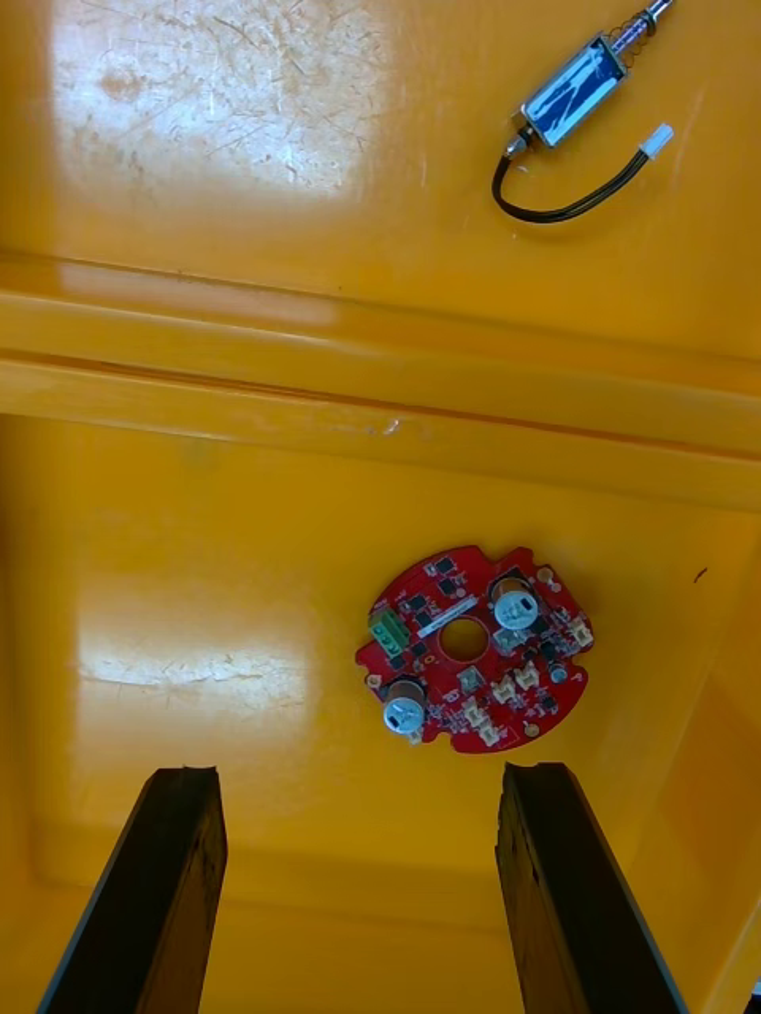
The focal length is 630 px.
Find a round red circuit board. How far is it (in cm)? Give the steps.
Position in the image: (508, 688)
Edges: (414, 566), (540, 734)
Size in pixels = √((540 - 414)² + (734 - 566)²) = 210 px
Real size ≈ 9.0 cm
Distance = focal length · real size / size in pixels = 630 · 9.0 / 210 = 27.0 cm
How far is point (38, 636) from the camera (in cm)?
26.9
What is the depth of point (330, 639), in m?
0.265
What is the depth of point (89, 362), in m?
0.163
